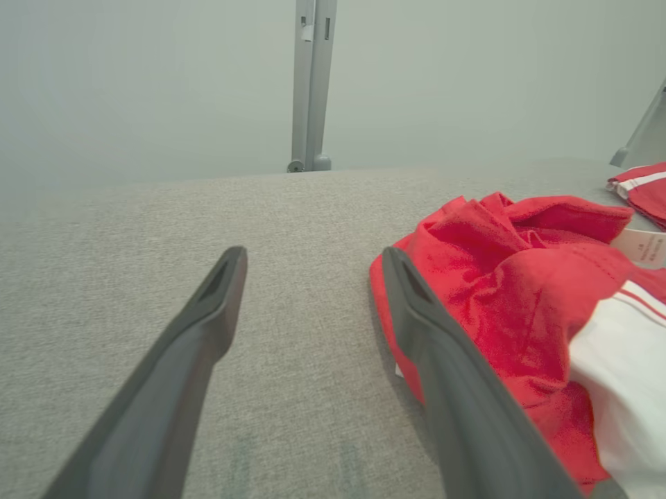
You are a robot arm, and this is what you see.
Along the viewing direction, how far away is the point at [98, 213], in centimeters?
About 28.4 centimeters
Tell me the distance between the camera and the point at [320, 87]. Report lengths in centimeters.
About 65.4 centimeters
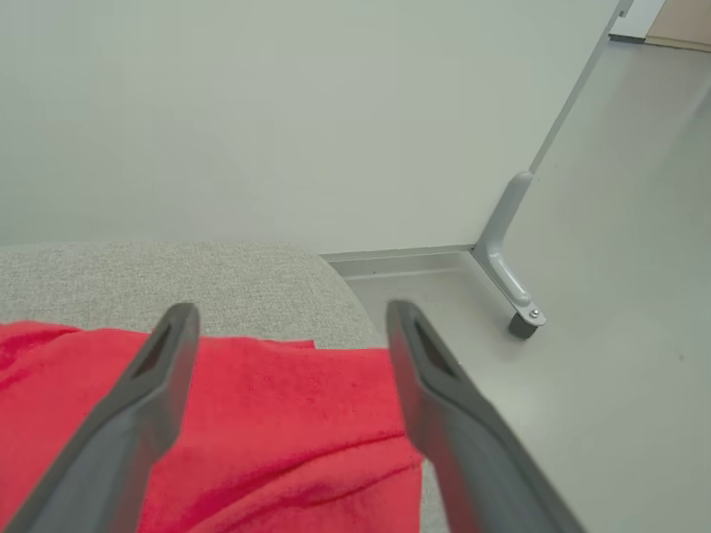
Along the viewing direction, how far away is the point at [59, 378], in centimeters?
About 20.0 centimeters
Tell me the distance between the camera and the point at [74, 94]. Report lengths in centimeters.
About 52.0 centimeters
